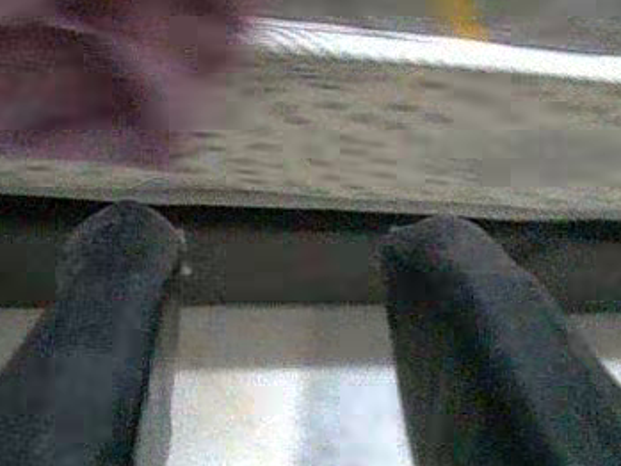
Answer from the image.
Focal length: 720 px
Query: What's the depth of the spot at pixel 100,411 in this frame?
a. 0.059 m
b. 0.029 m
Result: a
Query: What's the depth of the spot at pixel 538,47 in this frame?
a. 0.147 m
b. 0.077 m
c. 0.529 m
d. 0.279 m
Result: d
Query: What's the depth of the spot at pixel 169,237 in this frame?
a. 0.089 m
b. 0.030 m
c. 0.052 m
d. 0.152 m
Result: a
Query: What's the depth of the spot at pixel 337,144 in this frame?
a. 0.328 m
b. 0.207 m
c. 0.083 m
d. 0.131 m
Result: a
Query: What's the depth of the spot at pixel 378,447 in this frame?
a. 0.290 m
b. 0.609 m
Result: b
